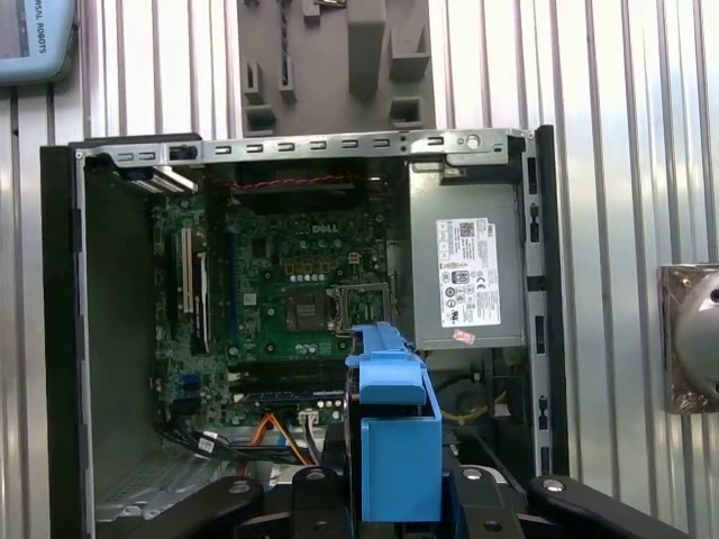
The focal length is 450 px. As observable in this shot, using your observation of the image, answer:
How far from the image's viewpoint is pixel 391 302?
1.460 feet

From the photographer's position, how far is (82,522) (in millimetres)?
305

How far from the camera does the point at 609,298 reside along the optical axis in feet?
1.583

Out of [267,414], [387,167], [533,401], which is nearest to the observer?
[533,401]

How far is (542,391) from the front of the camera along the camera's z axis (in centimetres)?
30.9

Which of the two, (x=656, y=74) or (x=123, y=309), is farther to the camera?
(x=656, y=74)

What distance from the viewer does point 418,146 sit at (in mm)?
310

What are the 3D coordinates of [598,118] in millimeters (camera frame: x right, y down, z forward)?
(266, -172, 486)

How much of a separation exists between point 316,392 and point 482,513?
36.3 cm

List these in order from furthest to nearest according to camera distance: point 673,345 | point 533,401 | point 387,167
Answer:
1. point 673,345
2. point 387,167
3. point 533,401

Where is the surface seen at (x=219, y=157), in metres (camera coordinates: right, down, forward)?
(-0.095, -0.081, 0.307)

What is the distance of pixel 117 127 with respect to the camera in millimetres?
487

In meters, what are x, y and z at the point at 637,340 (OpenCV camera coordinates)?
(0.305, 0.072, 0.480)

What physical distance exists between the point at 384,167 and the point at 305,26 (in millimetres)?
243

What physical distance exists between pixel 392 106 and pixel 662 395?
0.424 meters

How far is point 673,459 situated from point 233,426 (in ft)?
1.554

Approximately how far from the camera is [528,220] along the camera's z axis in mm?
312

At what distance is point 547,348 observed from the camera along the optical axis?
31.0cm

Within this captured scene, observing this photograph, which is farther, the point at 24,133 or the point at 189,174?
the point at 24,133

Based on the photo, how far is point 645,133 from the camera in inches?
19.10

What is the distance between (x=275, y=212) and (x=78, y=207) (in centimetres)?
15.5

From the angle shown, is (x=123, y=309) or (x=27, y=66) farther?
(x=27, y=66)

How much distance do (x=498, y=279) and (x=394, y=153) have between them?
11.6cm
